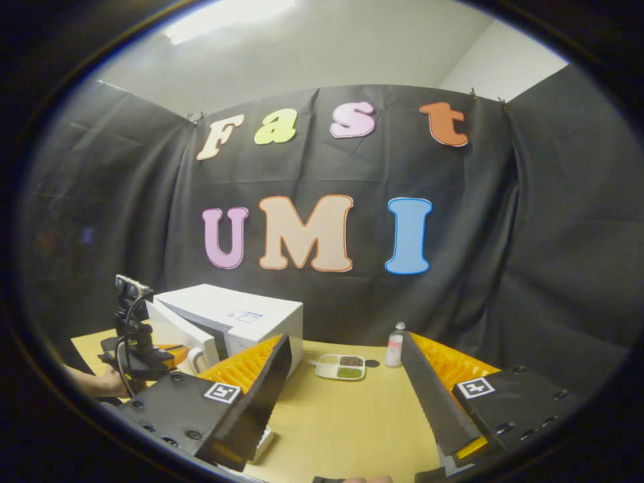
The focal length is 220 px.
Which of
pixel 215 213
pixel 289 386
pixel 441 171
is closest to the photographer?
pixel 289 386

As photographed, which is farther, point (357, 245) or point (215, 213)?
point (215, 213)

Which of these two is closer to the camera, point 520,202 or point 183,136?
point 520,202

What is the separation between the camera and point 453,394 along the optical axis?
0.06 metres

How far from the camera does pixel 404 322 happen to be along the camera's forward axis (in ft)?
2.40

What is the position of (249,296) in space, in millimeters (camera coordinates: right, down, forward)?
(-247, 204, 673)

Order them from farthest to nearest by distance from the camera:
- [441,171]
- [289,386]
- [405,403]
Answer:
[441,171] → [289,386] → [405,403]

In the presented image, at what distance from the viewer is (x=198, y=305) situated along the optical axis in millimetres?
523

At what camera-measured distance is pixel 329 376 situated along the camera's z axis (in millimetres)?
549

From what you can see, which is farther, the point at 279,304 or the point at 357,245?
the point at 357,245

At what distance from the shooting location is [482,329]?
661 mm

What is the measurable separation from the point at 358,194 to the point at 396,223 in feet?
0.60

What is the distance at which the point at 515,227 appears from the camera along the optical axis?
0.60 metres

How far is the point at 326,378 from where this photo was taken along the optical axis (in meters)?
0.55

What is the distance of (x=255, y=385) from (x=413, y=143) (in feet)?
2.97

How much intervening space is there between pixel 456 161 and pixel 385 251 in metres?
0.51

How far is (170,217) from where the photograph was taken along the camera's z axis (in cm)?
105.9

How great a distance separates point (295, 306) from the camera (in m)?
0.61

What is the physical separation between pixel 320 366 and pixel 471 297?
642 mm

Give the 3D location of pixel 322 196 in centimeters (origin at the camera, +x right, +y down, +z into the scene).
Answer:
(-0.1, -18.9, 79.3)

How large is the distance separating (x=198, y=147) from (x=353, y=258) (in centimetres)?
115.7

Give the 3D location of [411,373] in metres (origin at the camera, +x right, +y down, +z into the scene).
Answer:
(0.054, 0.096, 0.104)

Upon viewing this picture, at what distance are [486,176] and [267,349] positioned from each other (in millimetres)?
928
